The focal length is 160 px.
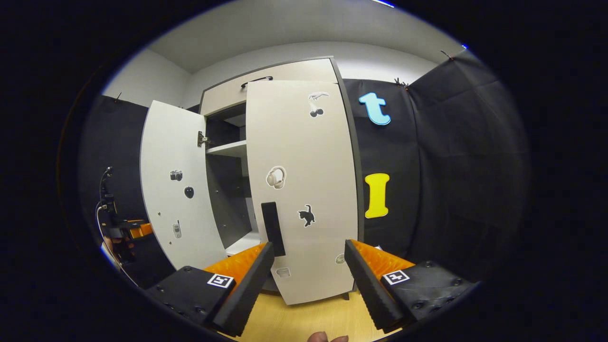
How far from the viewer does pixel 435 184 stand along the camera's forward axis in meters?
0.737

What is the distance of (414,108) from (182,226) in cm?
152.6

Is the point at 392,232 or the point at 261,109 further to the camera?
the point at 392,232

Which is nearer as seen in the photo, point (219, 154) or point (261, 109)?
point (261, 109)

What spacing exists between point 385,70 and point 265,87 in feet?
4.167

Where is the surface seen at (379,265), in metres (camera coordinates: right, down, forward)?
(0.054, 0.075, 0.082)

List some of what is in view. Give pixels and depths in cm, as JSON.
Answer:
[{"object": "shoe cabinet", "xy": [280, 71], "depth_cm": 40.1}]

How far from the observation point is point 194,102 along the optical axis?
43.44 inches

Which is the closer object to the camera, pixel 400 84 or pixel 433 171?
pixel 433 171

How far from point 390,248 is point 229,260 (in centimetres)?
123.2

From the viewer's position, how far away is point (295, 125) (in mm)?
376

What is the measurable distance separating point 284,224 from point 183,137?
1.415 ft

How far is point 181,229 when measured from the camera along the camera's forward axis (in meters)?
0.301

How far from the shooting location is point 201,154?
439 mm

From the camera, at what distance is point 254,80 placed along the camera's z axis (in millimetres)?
403

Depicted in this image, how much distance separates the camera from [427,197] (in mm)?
808

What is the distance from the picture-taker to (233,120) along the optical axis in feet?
1.970

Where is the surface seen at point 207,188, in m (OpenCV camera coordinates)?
(-0.346, 0.055, 0.460)
